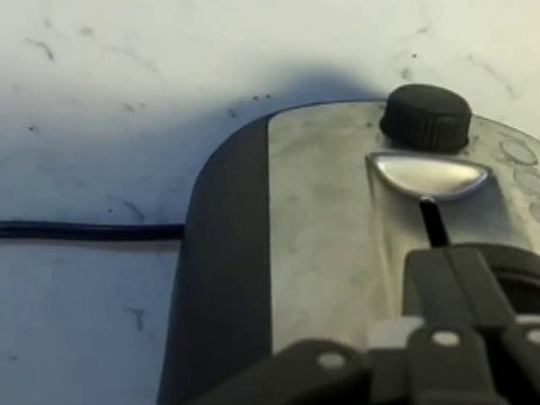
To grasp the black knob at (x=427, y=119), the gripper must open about 3 centimetres.
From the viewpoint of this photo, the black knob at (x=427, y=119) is 25 centimetres away.
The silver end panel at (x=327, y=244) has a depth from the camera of 21 centimetres.
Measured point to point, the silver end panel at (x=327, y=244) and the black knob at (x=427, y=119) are 6 centimetres apart.
